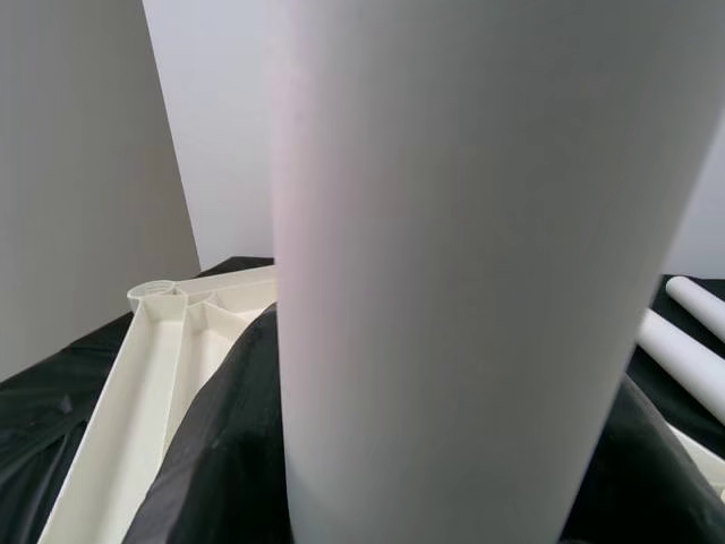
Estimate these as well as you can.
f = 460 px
Depth estimate for the surface at 676,297, please. -> Close to 43.7cm.
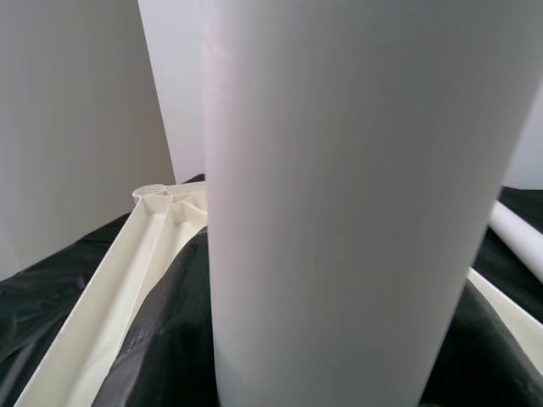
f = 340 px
Depth estimate for the surface at 221,354, please. -> Close to 5.8cm.
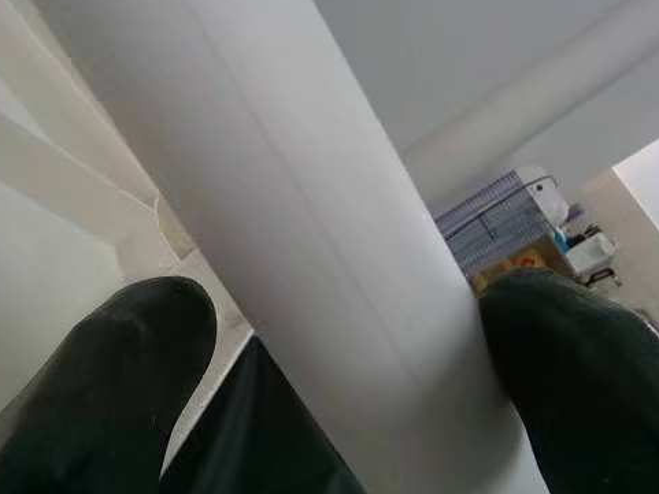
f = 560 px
Depth estimate for the white tube at 304,240, please. -> Close to 7.4cm.
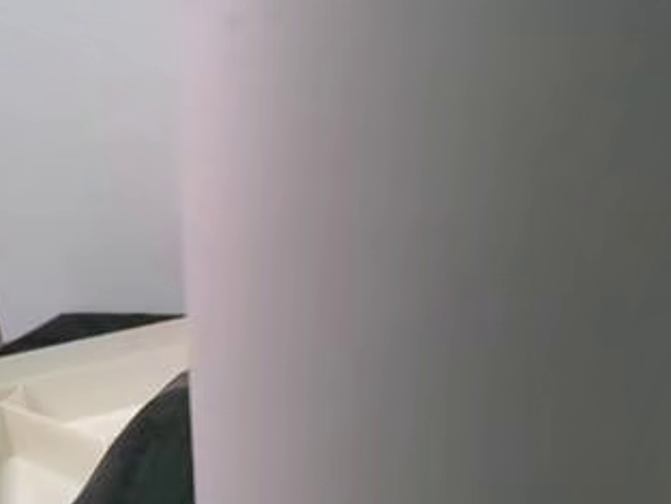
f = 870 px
Depth estimate for the broad white column at 567,335, please. -> Close to 5.1cm.
